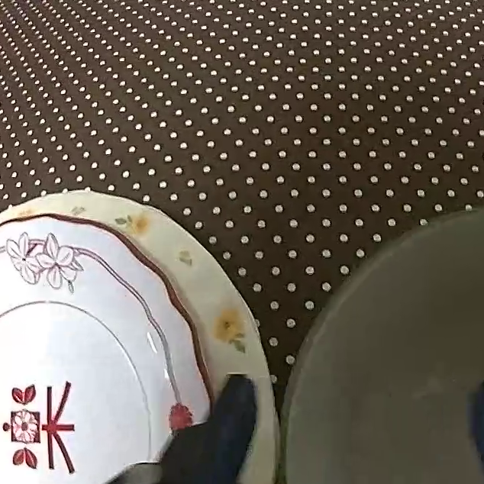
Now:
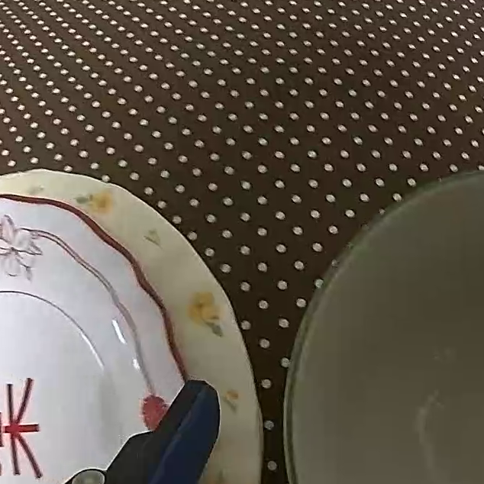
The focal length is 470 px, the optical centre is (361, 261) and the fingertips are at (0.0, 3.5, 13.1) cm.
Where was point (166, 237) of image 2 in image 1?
[197, 259]
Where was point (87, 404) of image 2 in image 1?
[120, 408]
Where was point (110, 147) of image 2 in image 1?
[151, 169]
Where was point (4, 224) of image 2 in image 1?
[49, 241]
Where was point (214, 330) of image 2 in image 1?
[238, 348]
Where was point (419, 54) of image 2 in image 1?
[450, 80]
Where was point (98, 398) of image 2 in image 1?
[130, 403]
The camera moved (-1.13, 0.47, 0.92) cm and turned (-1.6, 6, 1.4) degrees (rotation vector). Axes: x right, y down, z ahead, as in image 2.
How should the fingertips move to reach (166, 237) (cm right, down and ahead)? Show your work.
In image 1: (197, 259)
Lens distortion: too large to triangulate
Estimated depth ≈ 15.7 cm
Right of the camera ≈ -6.9 cm
Down from the camera ≈ -0.9 cm
From the fingertips = (right, down, depth) − fingertips = (-6.9, -0.9, 15.7) − (0.0, 3.5, 13.1) = (-6.9, -4.4, 2.6) cm
Is that point where the fingertips would close? no
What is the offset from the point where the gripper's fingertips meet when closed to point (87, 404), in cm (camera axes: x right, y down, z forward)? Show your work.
In image 1: (120, 408)
Lens distortion: too large to triangulate
Estimated depth ≈ 14.1 cm
Right of the camera ≈ -9.7 cm
Down from the camera ≈ 5.1 cm
From the fingertips = (right, down, depth) − fingertips = (-9.7, 5.1, 14.1) − (0.0, 3.5, 13.1) = (-9.7, 1.6, 1.0) cm
Is that point where the fingertips would close? no
